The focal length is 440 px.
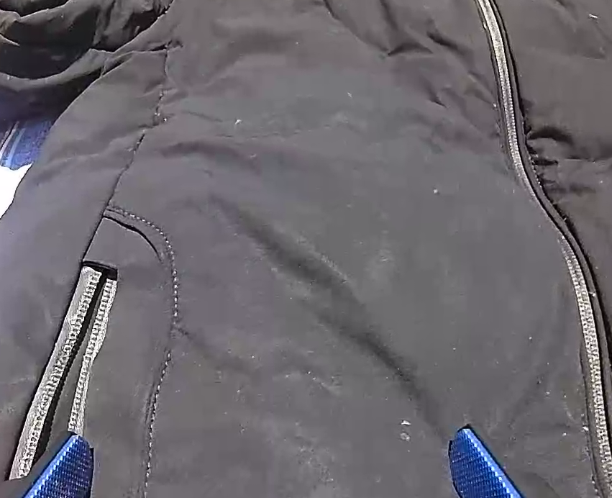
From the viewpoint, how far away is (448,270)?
14.4 centimetres

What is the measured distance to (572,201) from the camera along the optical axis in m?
0.173

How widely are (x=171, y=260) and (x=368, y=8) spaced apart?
0.168 m

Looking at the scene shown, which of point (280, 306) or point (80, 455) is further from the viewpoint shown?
point (280, 306)

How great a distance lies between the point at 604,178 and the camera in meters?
0.174

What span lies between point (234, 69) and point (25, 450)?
0.591 feet

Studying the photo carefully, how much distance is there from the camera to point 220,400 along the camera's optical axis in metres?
0.114

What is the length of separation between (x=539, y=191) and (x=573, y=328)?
7.0cm

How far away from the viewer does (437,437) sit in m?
0.109

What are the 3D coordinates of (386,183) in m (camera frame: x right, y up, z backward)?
(0.030, 0.025, -0.164)

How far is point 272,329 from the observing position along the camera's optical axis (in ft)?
0.415

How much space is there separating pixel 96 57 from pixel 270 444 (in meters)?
0.209

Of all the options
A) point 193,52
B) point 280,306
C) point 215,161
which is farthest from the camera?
point 193,52

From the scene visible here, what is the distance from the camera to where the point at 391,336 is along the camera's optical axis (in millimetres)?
127

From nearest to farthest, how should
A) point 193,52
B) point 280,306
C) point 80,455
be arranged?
point 80,455
point 280,306
point 193,52

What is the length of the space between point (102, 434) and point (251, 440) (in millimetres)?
44

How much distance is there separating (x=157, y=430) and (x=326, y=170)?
10.8 centimetres

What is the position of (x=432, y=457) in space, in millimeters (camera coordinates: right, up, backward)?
(35, -55, -106)

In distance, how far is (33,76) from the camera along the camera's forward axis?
0.197 meters

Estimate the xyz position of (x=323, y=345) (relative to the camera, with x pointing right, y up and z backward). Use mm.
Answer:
(5, -27, -124)

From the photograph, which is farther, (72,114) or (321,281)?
(72,114)

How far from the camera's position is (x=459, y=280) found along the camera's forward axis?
0.142m

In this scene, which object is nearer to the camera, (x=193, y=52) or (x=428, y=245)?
(x=428, y=245)
